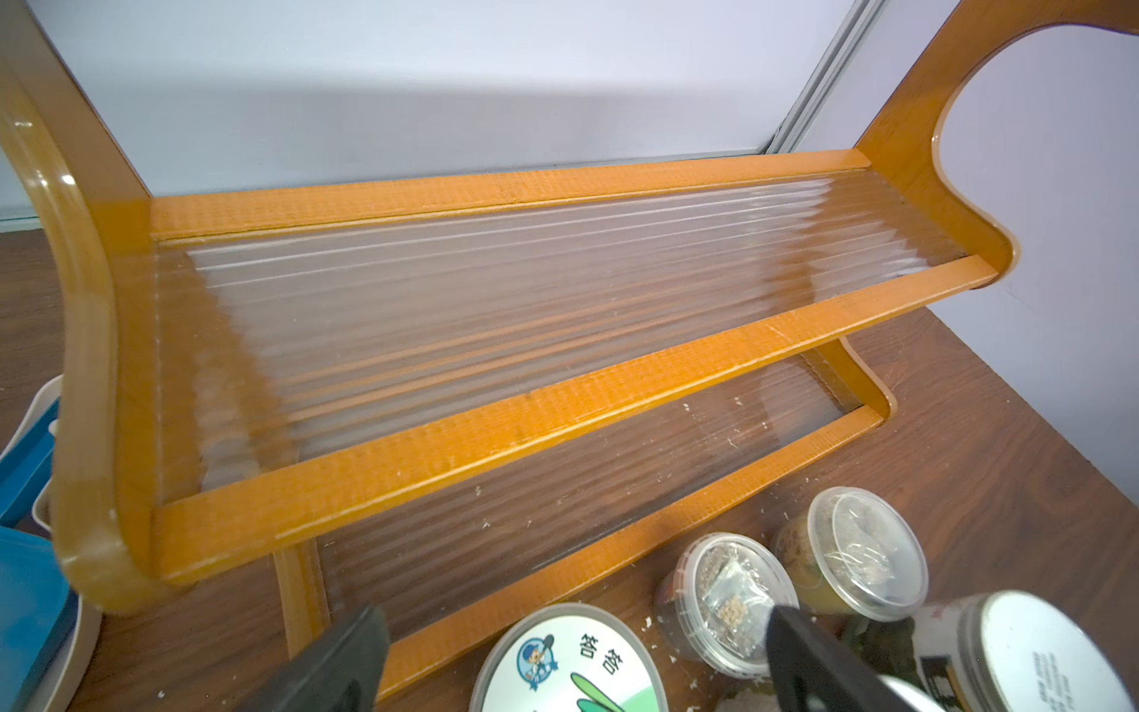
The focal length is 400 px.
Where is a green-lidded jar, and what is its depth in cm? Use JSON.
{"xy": [573, 671], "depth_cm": 16.8}
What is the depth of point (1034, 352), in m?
0.49
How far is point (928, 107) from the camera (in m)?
0.27
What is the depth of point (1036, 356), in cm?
49.3
